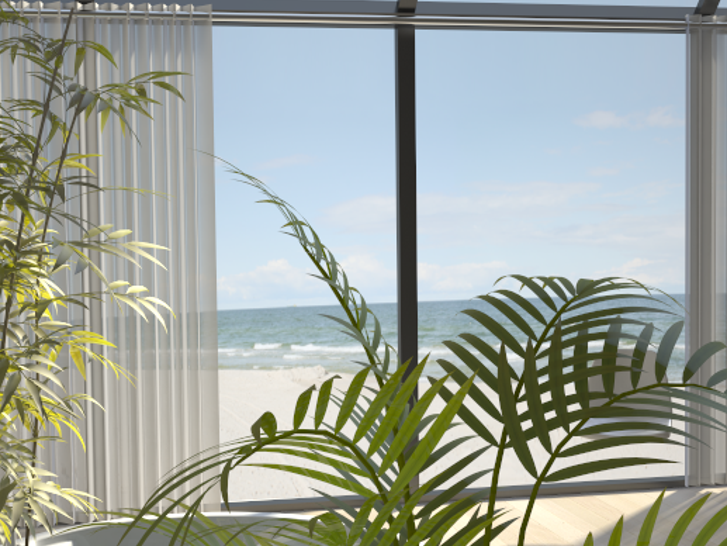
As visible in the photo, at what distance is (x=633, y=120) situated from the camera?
15701 millimetres

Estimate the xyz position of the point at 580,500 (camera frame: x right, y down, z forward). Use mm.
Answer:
(942, 989, 5444)

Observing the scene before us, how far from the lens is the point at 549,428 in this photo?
161 cm

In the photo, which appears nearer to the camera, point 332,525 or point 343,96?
point 332,525

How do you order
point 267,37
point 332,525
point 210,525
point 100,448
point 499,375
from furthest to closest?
1. point 267,37
2. point 100,448
3. point 499,375
4. point 210,525
5. point 332,525

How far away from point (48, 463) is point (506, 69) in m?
11.7

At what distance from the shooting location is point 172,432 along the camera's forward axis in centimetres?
502

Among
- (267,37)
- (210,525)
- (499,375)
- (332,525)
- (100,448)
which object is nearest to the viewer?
(332,525)

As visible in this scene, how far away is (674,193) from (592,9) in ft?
34.8

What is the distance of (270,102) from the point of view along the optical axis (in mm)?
15492

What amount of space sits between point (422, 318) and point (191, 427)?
10.9 meters

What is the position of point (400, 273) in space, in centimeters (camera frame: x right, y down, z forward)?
(16, 0, 535)

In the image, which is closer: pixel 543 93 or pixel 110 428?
pixel 110 428

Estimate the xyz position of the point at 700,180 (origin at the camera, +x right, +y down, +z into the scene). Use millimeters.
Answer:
(1475, -403, 5498)

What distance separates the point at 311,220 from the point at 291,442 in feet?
46.7

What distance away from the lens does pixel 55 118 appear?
2.59 metres

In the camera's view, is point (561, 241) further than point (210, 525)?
Yes

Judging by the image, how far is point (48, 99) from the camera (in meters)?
2.51

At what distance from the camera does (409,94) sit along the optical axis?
209 inches

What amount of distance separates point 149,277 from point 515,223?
1121 centimetres

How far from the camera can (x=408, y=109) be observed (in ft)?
17.5

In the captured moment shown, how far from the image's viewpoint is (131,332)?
5.00 meters

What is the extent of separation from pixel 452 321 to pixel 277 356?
2.26m
